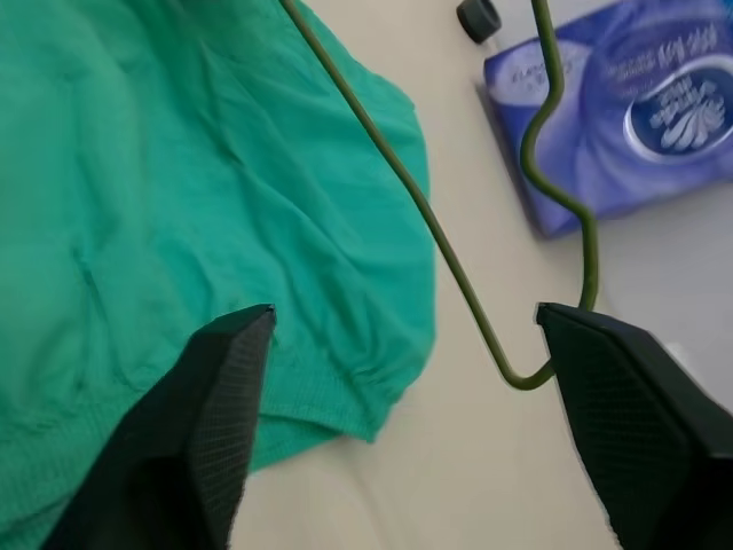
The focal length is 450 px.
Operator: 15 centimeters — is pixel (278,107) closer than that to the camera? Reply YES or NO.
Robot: NO
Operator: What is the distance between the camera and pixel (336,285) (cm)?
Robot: 25.2
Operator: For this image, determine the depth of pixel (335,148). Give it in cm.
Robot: 31.7
